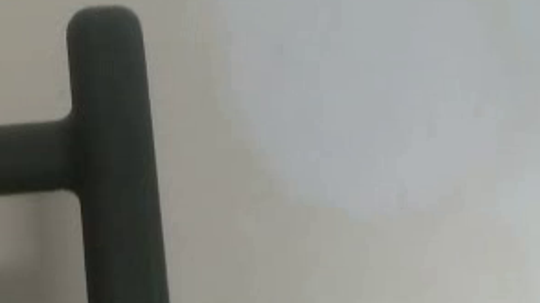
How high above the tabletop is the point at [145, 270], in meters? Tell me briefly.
Its height is 0.094 meters.
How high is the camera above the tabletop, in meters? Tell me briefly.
The camera is at 0.262 meters.
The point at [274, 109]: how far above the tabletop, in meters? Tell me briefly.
It's 0.000 meters up.
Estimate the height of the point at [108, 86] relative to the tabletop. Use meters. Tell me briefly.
Its height is 0.094 meters.
